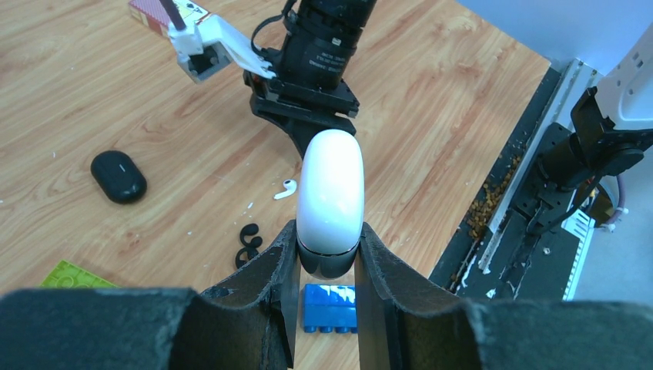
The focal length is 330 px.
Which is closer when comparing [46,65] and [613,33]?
[46,65]

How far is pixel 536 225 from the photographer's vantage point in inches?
17.21

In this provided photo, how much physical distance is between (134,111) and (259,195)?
0.188m

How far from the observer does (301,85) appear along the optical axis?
28.0 cm

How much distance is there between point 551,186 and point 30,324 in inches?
21.79

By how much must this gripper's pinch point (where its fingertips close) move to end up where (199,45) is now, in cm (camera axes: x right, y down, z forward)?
(-9.9, -12.4, 9.8)

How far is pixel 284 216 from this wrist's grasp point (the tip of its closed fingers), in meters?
0.240

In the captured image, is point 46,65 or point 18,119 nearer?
point 18,119

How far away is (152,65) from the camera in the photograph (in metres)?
0.439

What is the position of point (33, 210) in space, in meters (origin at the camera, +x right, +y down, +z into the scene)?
(-0.301, 0.023, 0.331)

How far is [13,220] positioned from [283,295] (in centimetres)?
38.9

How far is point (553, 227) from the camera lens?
43.9 cm

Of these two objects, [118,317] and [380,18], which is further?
[380,18]

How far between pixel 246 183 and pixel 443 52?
41.2 centimetres

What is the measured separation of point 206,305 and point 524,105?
63.4cm

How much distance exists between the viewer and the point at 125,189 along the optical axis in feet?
1.108

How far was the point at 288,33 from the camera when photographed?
278 mm

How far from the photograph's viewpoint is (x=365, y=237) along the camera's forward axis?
0.122 metres

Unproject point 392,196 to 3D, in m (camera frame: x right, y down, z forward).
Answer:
(0.076, 0.010, 0.424)

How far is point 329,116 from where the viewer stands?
0.309 m

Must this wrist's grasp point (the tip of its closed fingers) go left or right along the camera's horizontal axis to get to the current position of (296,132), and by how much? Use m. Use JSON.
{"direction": "left", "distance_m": 0.032}

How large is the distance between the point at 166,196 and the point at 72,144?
12.4 centimetres

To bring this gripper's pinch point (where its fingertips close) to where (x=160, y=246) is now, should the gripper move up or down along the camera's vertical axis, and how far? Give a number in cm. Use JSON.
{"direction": "down", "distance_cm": 4.2}

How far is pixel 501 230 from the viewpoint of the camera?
17.23 inches

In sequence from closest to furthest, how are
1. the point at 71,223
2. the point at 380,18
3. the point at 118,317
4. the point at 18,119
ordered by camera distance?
the point at 118,317 → the point at 71,223 → the point at 18,119 → the point at 380,18

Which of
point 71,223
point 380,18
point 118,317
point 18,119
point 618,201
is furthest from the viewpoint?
point 380,18

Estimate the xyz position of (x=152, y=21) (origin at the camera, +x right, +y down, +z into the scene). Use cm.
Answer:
(-24.7, -22.9, 45.2)
